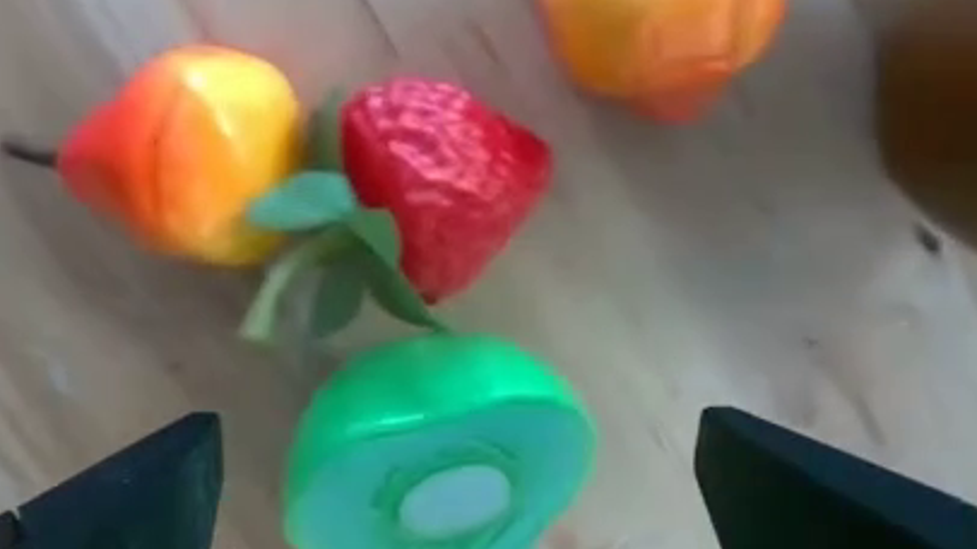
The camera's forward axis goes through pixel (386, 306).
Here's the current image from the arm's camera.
(1) Determine the 3D coordinates of the orange-red pear in the camera frame, defined as x forward, y left, z up, and express them in centimetres.
Solution: (9.8, 2.8, 2.0)
